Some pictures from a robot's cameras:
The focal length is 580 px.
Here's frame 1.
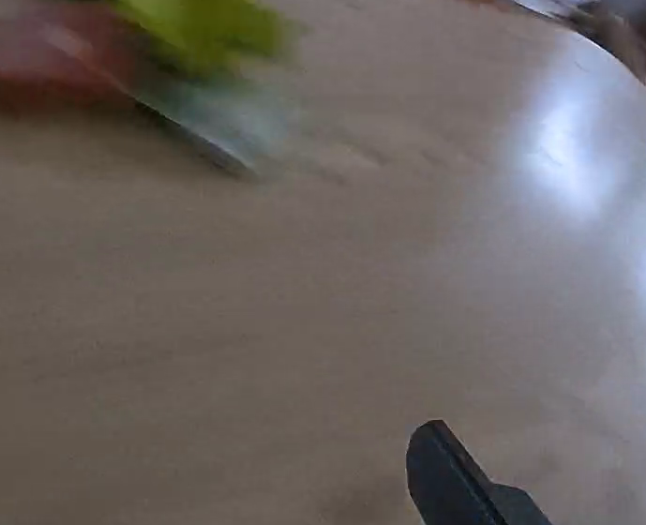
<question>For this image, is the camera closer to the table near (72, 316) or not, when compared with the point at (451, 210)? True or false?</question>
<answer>true</answer>
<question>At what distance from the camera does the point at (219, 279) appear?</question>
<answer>9.3 in</answer>
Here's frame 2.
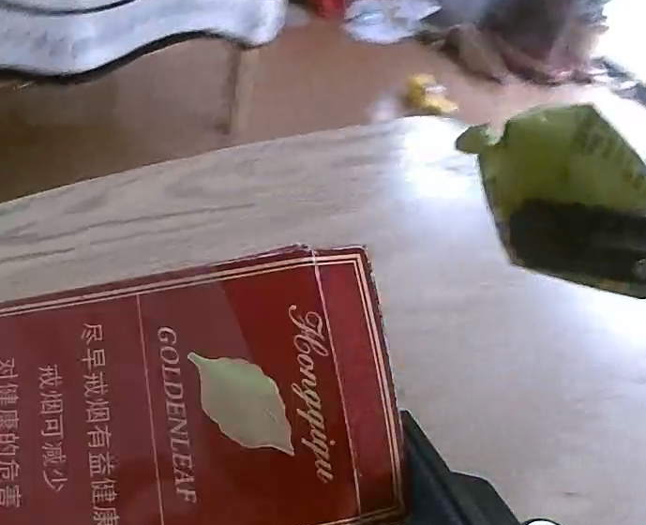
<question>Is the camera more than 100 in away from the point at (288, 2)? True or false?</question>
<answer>false</answer>
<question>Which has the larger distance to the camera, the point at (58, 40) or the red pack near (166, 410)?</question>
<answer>the point at (58, 40)</answer>
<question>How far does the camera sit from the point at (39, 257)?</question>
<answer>14.0 in</answer>
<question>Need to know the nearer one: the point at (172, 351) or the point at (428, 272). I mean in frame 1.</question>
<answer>the point at (172, 351)</answer>
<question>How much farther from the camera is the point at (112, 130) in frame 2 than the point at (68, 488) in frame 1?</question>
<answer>43.2 in</answer>
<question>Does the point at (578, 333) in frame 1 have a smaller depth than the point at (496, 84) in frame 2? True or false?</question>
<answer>true</answer>
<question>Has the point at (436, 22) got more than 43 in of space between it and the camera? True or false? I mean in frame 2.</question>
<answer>true</answer>
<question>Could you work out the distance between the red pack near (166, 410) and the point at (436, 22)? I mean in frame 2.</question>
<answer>101.5 in</answer>
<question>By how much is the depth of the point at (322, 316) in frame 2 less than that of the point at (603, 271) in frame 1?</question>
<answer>9.0 in</answer>
